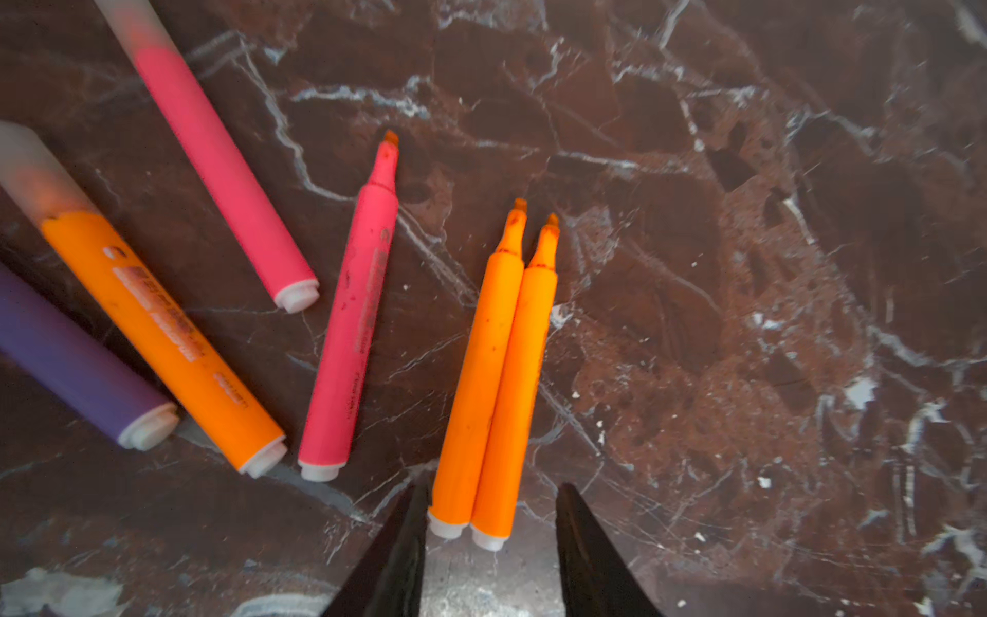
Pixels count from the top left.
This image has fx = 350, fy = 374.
Of the orange pen at (x=495, y=506) or the cap at (x=152, y=427), which one would someone be wrong to call the one on the left in this photo?
1) the cap
2) the orange pen
Answer:
2
If the pink pen at (x=241, y=200) is pushed straight away from the orange pen at (x=495, y=506), which way does the pink pen at (x=241, y=200) slide in the image, left or right?
1) left
2) right
Answer:
1
